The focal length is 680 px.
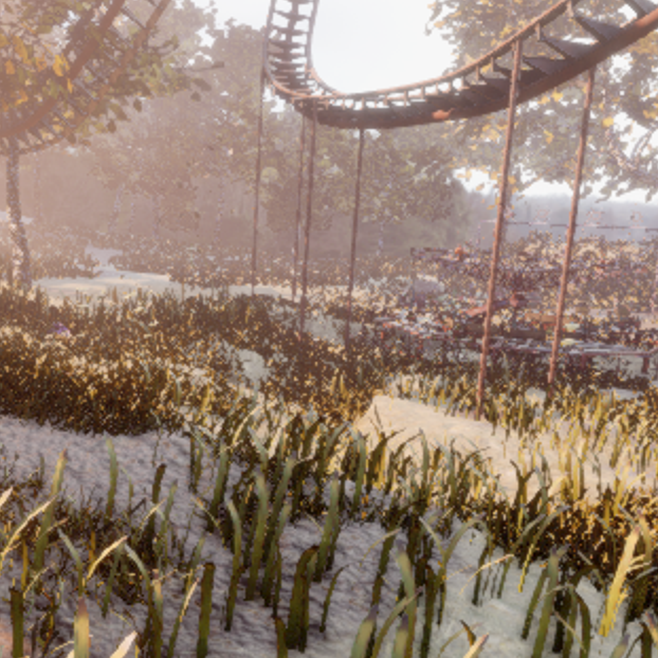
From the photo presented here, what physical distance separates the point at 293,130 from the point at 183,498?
249 ft

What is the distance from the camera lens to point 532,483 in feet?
42.3

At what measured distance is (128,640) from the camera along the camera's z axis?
132 inches

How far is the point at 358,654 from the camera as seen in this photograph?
3.64 metres

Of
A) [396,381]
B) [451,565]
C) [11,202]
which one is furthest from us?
[11,202]

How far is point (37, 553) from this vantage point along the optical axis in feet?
16.5

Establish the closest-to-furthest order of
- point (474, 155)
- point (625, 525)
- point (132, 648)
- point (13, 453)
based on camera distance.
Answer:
point (132, 648) < point (13, 453) < point (625, 525) < point (474, 155)

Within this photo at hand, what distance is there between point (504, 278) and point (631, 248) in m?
34.6

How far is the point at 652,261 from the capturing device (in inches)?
2239

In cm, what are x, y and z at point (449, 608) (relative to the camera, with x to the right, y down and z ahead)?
(108, 260, 633)

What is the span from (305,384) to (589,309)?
109 ft

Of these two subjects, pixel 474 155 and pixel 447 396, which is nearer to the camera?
pixel 447 396

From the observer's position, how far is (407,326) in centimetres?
3009

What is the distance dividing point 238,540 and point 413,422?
38.7 ft

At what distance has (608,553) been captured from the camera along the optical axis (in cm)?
805

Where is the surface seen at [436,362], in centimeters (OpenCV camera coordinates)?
(387, 132, 2581)

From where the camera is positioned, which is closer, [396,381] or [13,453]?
[13,453]

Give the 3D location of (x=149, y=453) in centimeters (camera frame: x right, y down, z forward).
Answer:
(-258, 178, 932)

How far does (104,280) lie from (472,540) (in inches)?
1491

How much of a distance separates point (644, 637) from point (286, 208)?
227ft

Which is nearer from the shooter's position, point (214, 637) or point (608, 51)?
point (214, 637)

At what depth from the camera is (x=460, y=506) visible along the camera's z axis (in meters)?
9.96

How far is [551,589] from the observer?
5.59 metres
